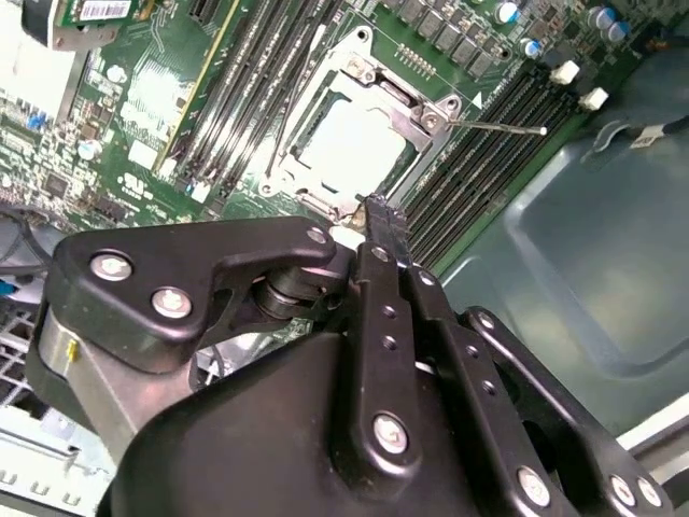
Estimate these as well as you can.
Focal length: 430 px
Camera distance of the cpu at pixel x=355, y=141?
Somewhere near 22.0 centimetres.

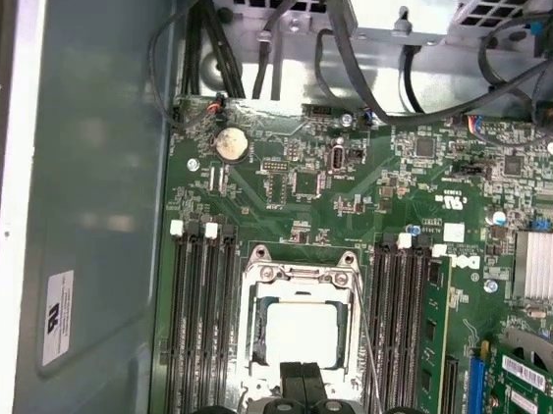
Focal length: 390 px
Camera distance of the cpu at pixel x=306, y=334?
Somewhere near 23.4 centimetres.

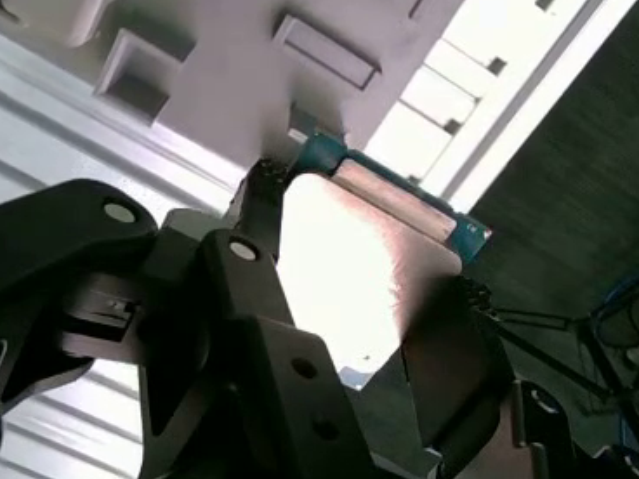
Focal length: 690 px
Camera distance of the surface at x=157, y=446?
Somewhere near 9.8 centimetres.

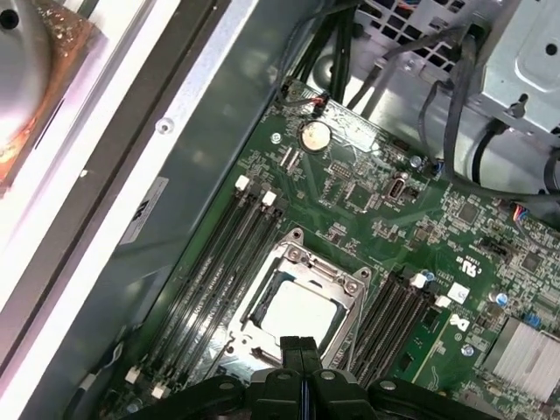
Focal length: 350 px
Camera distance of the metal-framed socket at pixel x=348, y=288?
Somewhere near 24.0 centimetres.

